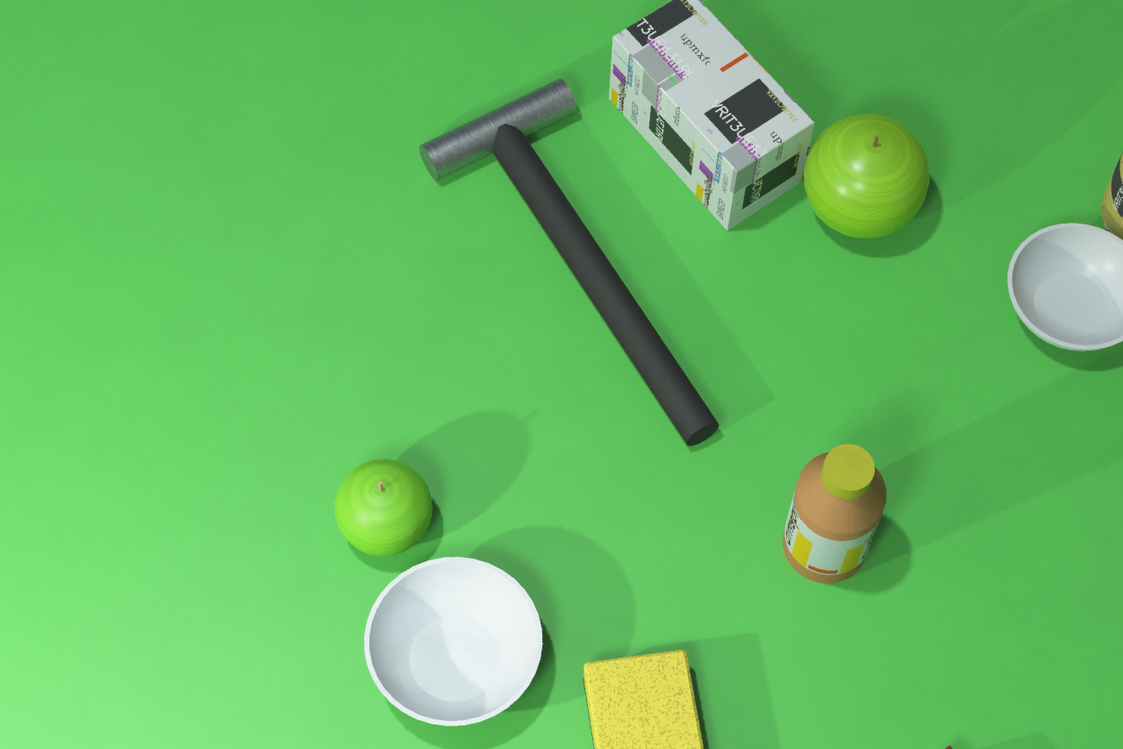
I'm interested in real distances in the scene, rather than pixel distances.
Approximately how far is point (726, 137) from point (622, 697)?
0.377 m

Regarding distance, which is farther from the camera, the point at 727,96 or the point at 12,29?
the point at 12,29

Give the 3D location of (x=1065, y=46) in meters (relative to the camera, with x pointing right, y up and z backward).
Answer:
(0.359, 0.234, -1.602)

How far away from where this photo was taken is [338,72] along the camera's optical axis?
1582mm

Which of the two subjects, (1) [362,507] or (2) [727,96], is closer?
(1) [362,507]

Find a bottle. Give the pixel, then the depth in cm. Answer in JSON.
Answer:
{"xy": [834, 515], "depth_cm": 133.7}

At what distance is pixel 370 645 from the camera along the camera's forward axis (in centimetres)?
135.8

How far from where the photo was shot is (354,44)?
1593 millimetres

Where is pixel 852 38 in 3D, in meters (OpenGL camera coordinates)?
(0.207, 0.240, -1.602)

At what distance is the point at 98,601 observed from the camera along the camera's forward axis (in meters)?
1.404

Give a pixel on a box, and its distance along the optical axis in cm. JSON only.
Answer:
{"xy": [709, 110], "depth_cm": 148.2}

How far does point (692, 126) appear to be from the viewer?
1.480 meters

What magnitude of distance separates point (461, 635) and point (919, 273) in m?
0.401

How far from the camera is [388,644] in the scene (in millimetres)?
1377

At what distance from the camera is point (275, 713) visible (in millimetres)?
1373

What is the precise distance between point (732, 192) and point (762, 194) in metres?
0.041

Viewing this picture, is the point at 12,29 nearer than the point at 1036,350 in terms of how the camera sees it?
No

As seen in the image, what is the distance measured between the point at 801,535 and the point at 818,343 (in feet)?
0.558

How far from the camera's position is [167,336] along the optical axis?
58.56 inches
